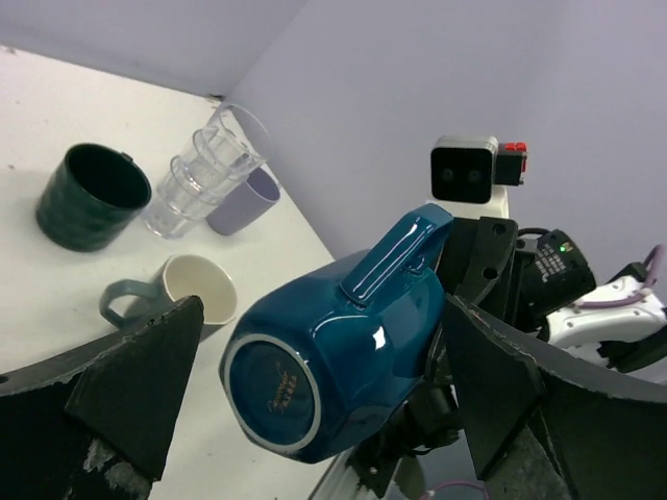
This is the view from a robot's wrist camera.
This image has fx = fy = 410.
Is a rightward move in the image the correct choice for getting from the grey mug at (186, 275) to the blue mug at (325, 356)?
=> yes
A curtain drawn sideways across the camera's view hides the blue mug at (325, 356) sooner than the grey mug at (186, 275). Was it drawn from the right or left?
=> right
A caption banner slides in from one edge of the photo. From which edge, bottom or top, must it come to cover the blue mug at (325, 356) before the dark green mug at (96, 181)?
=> bottom
